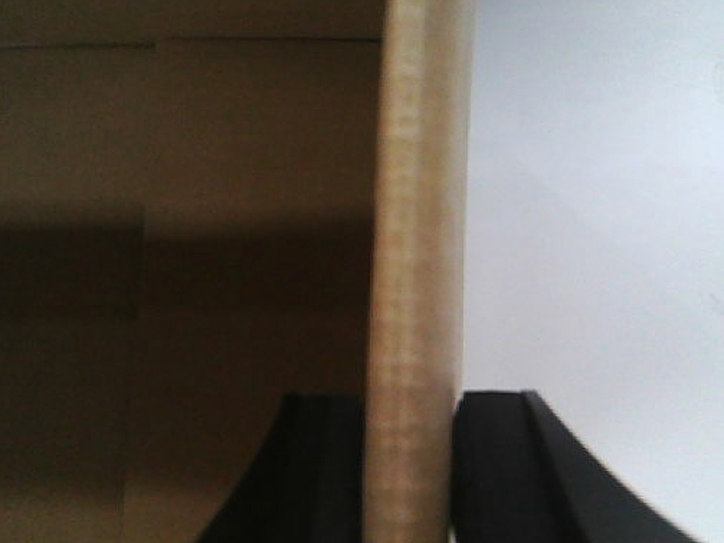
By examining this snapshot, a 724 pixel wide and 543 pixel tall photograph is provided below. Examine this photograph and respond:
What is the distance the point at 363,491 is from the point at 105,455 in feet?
0.923

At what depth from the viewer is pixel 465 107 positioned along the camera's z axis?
110 mm

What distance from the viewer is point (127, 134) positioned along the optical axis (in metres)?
0.375

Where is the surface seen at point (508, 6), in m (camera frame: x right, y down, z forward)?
(0.082, -0.147, 0.390)

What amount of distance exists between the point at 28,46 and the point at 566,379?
333 millimetres

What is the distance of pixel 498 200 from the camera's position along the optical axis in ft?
1.188

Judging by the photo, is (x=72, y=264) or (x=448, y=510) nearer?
(x=448, y=510)

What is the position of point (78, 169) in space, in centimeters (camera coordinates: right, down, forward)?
(-14.5, -5.3, 37.7)

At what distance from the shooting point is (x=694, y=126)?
1.171 ft

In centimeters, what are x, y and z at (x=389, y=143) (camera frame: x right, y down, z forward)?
(0.3, -1.5, 8.4)

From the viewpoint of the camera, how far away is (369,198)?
355 millimetres

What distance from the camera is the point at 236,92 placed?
1.207ft

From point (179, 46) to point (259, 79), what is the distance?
1.95 inches

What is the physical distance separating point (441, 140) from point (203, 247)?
0.281 metres

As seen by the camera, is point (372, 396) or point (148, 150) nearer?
point (372, 396)

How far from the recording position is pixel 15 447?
1.141 ft

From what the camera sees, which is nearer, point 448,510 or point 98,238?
point 448,510

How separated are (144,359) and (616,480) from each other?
0.975 ft

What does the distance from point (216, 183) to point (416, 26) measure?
28.6cm

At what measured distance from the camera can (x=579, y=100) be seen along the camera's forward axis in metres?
0.370

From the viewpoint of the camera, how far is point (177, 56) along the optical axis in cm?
37.8
